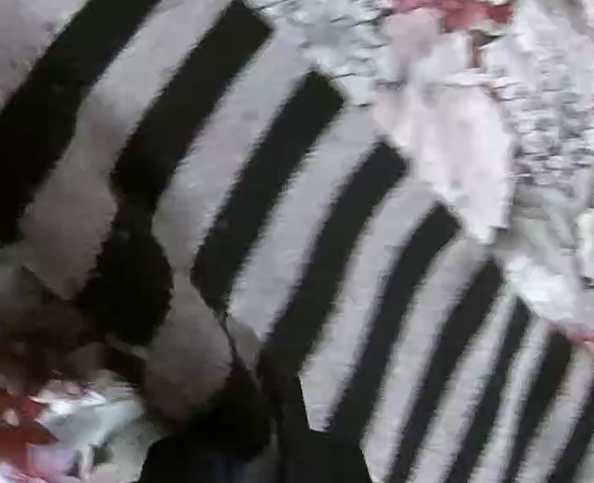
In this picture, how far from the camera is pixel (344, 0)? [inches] 7.0in
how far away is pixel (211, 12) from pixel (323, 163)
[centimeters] 5.7cm
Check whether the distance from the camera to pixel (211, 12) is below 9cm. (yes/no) No
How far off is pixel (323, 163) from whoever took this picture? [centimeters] 16.5cm
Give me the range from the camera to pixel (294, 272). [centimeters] 15.5cm
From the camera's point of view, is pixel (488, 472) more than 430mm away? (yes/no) No
